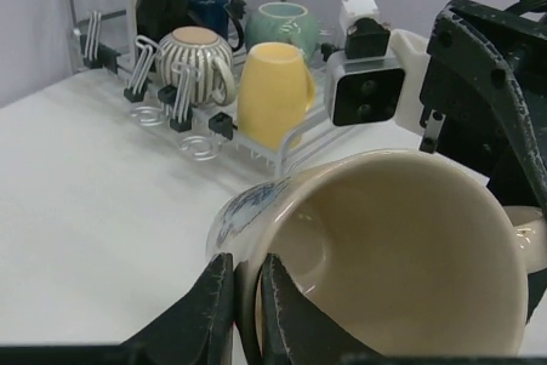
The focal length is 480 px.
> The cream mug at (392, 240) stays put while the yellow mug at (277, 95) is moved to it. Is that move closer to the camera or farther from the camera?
closer
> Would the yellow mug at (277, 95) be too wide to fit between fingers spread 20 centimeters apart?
no
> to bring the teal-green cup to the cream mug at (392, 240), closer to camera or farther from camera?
closer
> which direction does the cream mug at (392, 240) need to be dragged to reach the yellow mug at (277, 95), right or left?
left
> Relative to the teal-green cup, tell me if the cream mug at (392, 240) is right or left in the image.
right
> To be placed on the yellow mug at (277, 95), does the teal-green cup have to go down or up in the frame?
down
